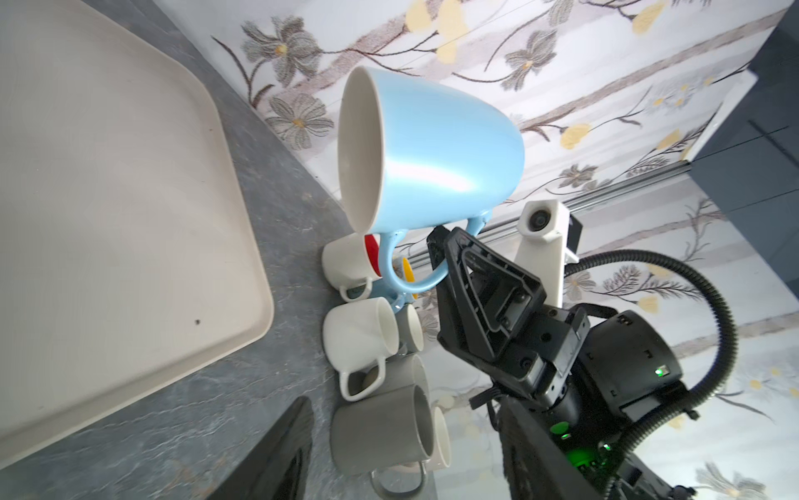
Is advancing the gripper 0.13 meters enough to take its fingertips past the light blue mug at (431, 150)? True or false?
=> True
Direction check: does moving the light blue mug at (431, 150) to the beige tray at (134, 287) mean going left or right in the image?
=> Left
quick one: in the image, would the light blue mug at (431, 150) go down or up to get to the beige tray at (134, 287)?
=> Down
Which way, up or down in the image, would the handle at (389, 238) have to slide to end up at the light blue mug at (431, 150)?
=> Up
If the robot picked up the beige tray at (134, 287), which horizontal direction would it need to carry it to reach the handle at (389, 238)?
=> Right
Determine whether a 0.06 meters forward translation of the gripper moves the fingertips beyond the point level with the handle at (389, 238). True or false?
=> False
